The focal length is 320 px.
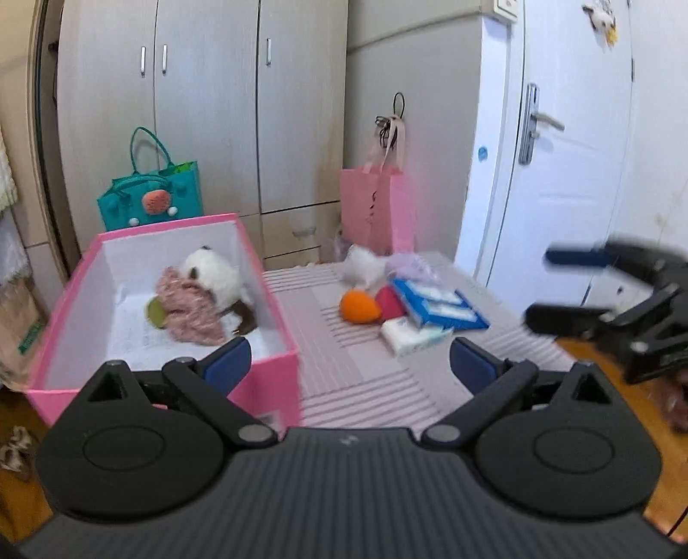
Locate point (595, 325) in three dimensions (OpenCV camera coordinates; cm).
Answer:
(12.3, 3.0, 12.2)

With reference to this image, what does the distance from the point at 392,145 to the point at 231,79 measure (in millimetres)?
581

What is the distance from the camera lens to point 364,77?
1.039 metres

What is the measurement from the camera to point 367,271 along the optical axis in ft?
1.460

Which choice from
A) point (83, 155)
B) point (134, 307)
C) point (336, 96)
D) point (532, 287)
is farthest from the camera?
point (336, 96)

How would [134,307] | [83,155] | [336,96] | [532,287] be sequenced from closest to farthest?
[134,307] < [83,155] < [532,287] < [336,96]

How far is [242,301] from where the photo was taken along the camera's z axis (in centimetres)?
39.7

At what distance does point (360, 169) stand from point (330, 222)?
35.6cm

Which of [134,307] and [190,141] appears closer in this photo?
[134,307]

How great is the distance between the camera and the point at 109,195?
2.221 feet

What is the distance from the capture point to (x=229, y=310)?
39.8 centimetres

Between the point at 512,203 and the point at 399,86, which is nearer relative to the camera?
the point at 512,203

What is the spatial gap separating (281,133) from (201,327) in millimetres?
932

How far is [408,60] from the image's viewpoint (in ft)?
2.627

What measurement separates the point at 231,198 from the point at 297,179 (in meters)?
0.263

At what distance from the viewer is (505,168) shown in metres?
0.722

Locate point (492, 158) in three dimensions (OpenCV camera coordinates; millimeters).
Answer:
(351, -261, 697)

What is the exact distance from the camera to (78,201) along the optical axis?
768 mm

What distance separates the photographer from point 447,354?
1.176 ft

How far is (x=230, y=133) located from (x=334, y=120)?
0.405 metres

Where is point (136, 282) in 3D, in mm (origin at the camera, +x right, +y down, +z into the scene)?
(-304, 25, 390)

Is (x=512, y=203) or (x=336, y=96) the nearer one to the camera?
(x=512, y=203)

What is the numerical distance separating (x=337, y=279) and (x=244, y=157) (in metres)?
0.756
